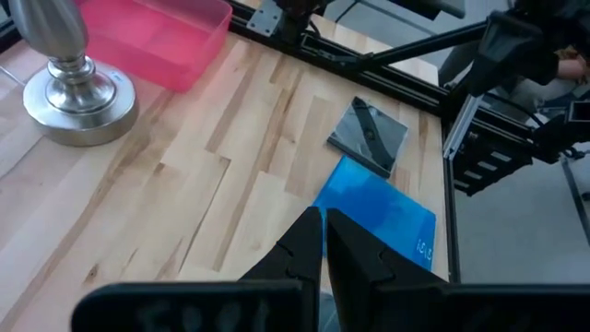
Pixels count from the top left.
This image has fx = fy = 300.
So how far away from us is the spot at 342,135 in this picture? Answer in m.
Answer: It's 0.519 meters away.
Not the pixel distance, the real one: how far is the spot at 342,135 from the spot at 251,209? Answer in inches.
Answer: Approximately 8.4 inches.
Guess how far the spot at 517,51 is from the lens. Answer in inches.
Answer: Maybe 12.4 inches.
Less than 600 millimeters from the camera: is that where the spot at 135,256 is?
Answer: yes
